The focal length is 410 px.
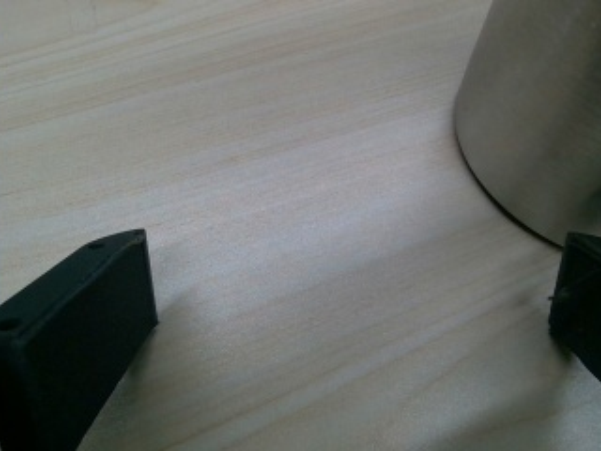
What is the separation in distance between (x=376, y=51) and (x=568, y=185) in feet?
0.287

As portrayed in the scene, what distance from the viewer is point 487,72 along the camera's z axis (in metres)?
0.107

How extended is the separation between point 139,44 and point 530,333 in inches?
6.46

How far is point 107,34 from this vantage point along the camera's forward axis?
160mm

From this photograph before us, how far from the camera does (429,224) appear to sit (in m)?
0.117

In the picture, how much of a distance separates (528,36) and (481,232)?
52mm

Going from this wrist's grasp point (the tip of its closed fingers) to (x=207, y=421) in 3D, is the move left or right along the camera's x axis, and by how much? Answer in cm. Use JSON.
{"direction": "left", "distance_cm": 3.6}

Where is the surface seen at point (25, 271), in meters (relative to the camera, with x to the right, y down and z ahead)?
(-0.076, 0.013, 0.116)

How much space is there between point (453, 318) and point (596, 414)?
1.48 inches

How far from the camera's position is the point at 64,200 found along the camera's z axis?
12.5 centimetres

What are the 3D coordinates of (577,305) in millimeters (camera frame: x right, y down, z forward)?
(56, 16, 80)

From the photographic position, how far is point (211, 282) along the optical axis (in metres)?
0.112

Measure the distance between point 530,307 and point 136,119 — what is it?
0.134 m

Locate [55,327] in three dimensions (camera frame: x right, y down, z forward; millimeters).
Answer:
(-37, 15, 62)

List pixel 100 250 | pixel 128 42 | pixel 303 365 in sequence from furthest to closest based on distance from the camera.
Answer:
pixel 128 42
pixel 303 365
pixel 100 250

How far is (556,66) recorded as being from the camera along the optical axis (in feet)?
0.275

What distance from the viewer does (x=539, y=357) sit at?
0.323 feet

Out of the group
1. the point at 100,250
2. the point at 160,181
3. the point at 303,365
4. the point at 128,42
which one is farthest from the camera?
the point at 128,42

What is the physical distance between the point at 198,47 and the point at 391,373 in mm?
133

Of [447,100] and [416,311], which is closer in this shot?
[416,311]

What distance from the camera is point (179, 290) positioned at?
0.366ft

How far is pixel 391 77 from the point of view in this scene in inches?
5.74

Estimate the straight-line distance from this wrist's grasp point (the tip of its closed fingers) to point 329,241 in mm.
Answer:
7

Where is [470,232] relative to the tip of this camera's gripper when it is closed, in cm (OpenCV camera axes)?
(3.5, -0.6, 0.2)

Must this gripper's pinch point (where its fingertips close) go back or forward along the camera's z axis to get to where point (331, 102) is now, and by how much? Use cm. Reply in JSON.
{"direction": "forward", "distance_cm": 2.6}

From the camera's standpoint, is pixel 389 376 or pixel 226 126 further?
pixel 226 126

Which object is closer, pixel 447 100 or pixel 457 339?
pixel 457 339
